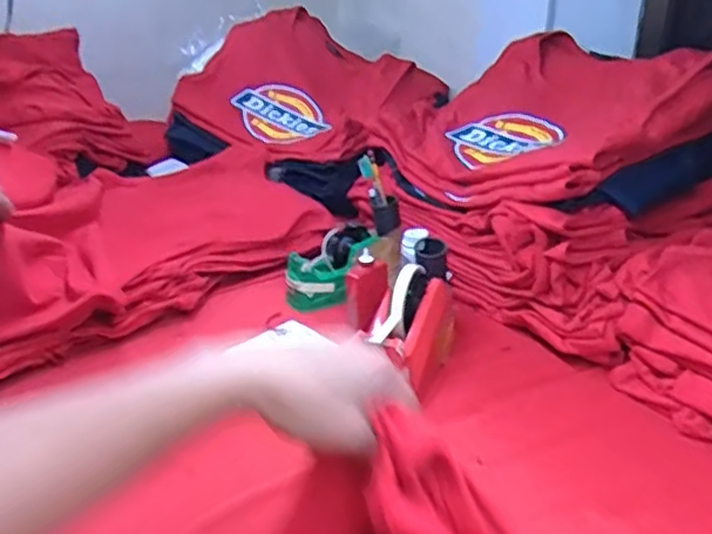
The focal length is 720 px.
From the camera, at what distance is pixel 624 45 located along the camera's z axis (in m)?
1.283

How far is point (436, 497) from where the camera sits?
0.387 metres

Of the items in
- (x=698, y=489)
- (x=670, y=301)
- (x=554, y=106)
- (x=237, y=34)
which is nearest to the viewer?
(x=698, y=489)

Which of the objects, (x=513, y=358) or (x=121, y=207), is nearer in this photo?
(x=513, y=358)

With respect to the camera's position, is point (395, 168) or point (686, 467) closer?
point (686, 467)

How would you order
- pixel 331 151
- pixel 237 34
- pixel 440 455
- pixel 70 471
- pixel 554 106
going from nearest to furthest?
pixel 70 471
pixel 440 455
pixel 554 106
pixel 331 151
pixel 237 34

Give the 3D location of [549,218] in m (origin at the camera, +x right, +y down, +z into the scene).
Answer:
(0.222, -0.055, 0.839)

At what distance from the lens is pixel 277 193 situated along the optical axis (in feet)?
4.112

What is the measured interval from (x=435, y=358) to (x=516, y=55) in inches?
25.00

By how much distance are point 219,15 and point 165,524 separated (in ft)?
4.723

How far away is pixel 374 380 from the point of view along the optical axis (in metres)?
0.418

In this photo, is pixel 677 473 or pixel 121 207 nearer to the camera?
pixel 677 473

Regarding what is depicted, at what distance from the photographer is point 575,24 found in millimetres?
1293

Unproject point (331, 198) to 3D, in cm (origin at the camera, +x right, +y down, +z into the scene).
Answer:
(-4.6, -12.6, 133.5)

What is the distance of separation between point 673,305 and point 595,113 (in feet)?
1.193

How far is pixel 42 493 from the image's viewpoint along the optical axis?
332 millimetres

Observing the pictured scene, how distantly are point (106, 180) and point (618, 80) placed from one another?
33.96 inches

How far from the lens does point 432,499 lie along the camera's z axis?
1.285 ft

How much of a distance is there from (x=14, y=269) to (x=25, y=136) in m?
0.596

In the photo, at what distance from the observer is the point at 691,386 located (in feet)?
2.421

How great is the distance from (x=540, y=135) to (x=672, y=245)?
0.330m

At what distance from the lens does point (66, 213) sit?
105.8 centimetres

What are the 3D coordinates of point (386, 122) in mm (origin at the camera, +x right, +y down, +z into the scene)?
(48, -229, 1151)
